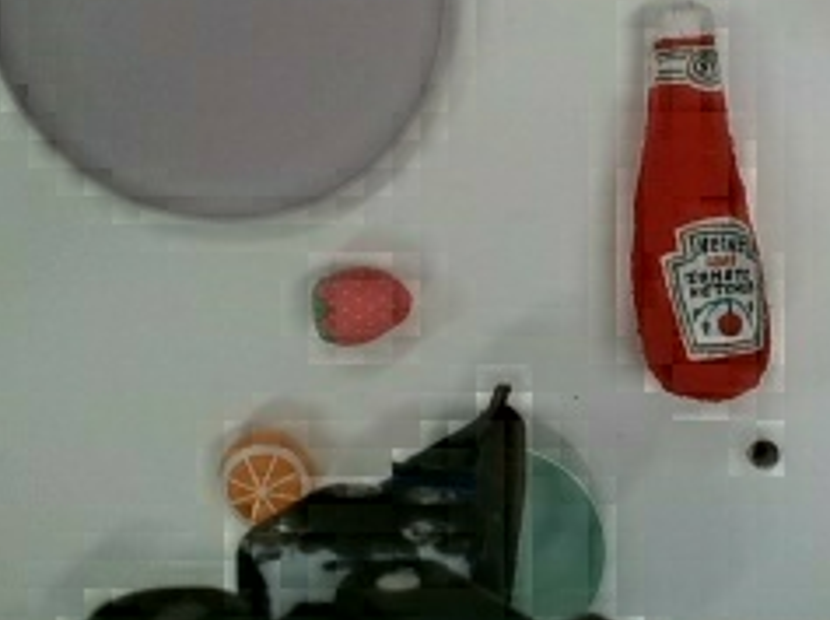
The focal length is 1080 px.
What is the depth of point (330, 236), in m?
0.593
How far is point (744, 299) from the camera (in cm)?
54.1
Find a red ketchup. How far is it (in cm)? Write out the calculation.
Location: (698, 267)
Endpoints: (661, 28), (714, 399)
Size in pixels = √((714 - 661)² + (399 - 28)²) = 375 px
True size ≈ 19.6 cm
Distance from the camera = focal length · true size / size in pixels = 1080 · 19.6 / 375 = 56.4 cm
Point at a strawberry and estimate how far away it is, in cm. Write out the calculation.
Location: (362, 299)
Endpoints: (315, 325), (397, 284)
Size in pixels = √((397 - 315)² + (325 - 284)²) = 92 px
True size ≈ 4.9 cm
Distance from the camera = focal length · true size / size in pixels = 1080 · 4.9 / 92 = 57.5 cm
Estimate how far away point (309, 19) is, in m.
0.545
